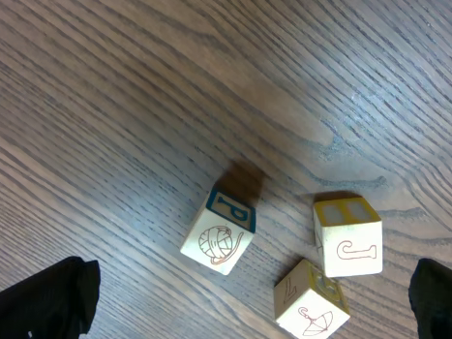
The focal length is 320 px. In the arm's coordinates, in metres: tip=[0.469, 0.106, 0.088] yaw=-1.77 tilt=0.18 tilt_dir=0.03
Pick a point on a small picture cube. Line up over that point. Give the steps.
Small picture cube: at (223, 231)
Where the gripper would land: (247, 178)
Gap right in the picture: about -0.012 m
Gap up in the picture: about -0.018 m
Picture right, in the arm's axes = (cos(yaw), sin(yaw)) = (cos(-1.77), sin(-1.77)) = (-0.198, -0.980)
Picture up, in the arm's axes = (-sin(yaw), cos(yaw)) = (0.980, -0.198)
Move = gap right * picture right + gap up * picture up = -0.012 * (-0.198, -0.980) + (-0.018) * (0.980, -0.198) = (-0.015, 0.015) m
New position = tip + move = (0.469, 0.106) + (-0.015, 0.015) = (0.454, 0.121) m
Length of the move = sqrt((-0.015)^2 + 0.015^2) = 0.021 m
Lined up already (within 0.02 m)? 0.021 >= 0.02, so no
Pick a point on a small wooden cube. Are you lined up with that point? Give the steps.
Small wooden cube: at (347, 221)
Where the gripper would land: (247, 178)
Gap right in the picture: about 0.052 m
Gap up in the picture: about -0.012 m
Picture right, in the arm's axes = (cos(yaw), sin(yaw)) = (cos(-1.77), sin(-1.77)) = (-0.198, -0.980)
Picture up, in the arm's axes = (-sin(yaw), cos(yaw)) = (0.980, -0.198)
Move = gap right * picture right + gap up * picture up = 0.052 * (-0.198, -0.980) + (-0.012) * (0.980, -0.198) = (-0.022, -0.049) m
New position = tip + move = (0.469, 0.106) + (-0.022, -0.049) = (0.447, 0.057) m
Length of the move = sqrt((-0.022)^2 + (-0.049)^2) = 0.054 m
Lined up (within 0.02 m)? 0.054 >= 0.02, so no
